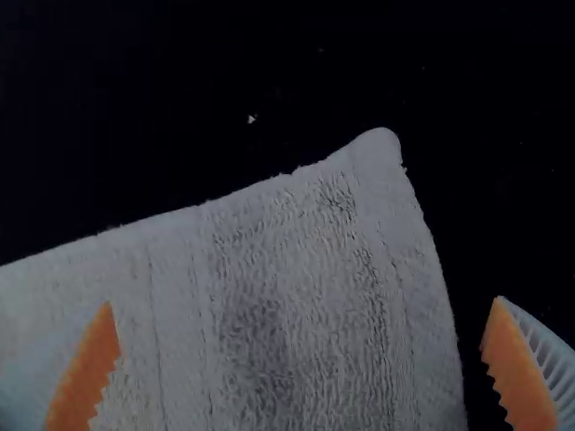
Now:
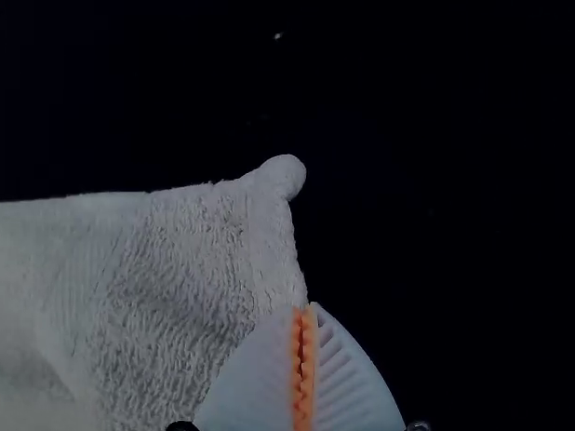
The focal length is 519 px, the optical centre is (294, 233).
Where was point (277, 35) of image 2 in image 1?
[252, 114]
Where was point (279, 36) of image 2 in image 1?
[254, 115]
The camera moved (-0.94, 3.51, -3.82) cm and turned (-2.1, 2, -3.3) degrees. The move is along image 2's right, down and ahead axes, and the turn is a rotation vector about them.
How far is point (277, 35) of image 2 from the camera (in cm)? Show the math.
Same point in image 1: (252, 114)
Lens distortion: too large to triangulate
Estimated depth ~ 19.1 cm
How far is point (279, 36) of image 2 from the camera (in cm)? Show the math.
Same point in image 1: (254, 115)
Lens distortion: too large to triangulate
Estimated depth ~ 19.1 cm
